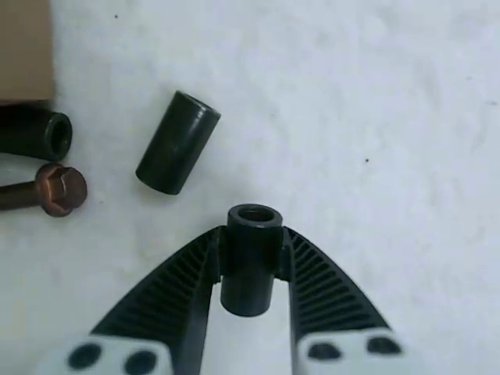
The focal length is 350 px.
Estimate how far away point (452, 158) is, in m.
0.140
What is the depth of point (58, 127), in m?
0.127
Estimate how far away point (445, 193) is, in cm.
14.3
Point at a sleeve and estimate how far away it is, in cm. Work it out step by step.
Pixel: (248, 276)
Opposite edges: (241, 315), (259, 204)
Size in pixels = √((259 − 241)² + (315 − 204)²) = 112 px
Actual size ≈ 4.0 cm
Depth = focal length × actual size / size in pixels = 350 × 4.0 / 112 = 12.5 cm
